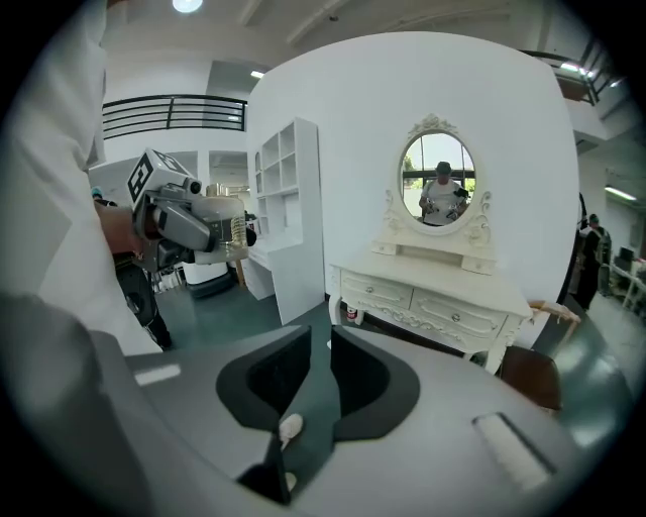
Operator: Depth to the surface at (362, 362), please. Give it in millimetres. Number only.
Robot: 69
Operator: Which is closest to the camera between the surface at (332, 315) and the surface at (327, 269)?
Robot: surface at (332, 315)
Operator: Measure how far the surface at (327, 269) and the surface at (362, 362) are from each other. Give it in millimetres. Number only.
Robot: 1623
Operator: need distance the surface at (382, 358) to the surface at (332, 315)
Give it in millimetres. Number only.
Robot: 1079
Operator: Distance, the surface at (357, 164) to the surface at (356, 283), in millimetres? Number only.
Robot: 930
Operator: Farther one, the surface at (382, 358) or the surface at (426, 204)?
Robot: surface at (426, 204)
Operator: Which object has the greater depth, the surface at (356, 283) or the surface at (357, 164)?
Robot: surface at (357, 164)
